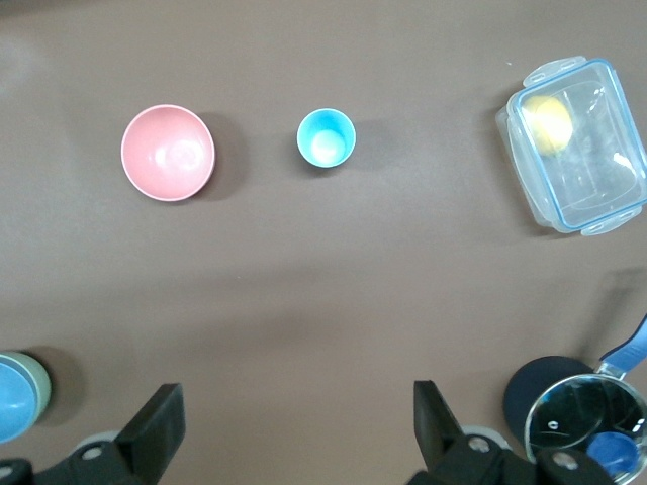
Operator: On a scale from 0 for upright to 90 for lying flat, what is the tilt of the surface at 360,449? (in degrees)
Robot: about 90 degrees
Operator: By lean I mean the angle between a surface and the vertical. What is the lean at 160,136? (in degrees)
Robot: about 65 degrees
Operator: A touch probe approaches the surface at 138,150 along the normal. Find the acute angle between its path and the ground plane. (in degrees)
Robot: about 55 degrees
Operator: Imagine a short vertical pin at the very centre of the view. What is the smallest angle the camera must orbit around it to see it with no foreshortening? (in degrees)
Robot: about 84 degrees
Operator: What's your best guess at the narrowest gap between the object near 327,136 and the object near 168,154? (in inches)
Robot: about 5 inches
